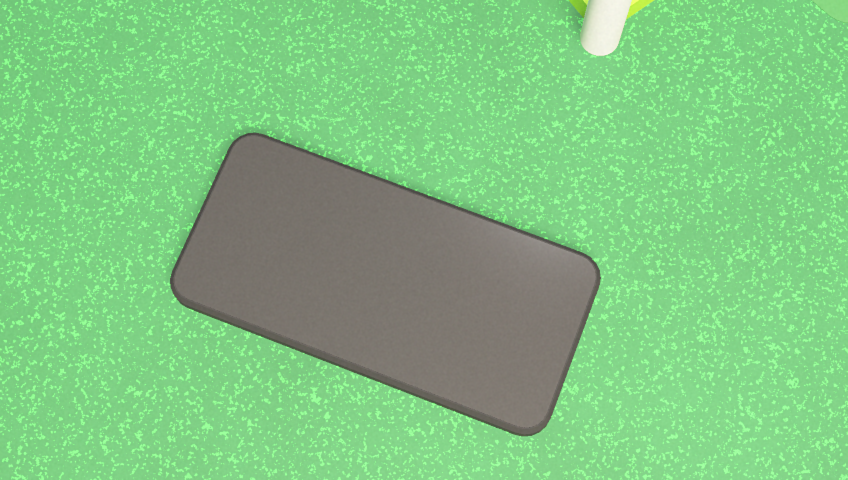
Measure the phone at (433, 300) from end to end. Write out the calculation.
True size: about 14.3 cm
Edge pixels: (199, 212), (574, 353)
Size in pixels = sqrt((574 - 199)^2 + (353 - 212)^2) = 401 px
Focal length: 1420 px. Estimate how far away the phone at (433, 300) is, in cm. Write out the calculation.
Distance = focal length * true size / size in pixels = 1420 * 14.3 / 401 = 50.6 cm
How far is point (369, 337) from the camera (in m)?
0.499
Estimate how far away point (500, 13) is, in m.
0.545
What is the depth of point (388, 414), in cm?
50.0
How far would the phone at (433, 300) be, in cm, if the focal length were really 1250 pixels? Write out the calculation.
Distance = focal length * true size / size in pixels = 1250 * 14.3 / 401 = 44.6 cm
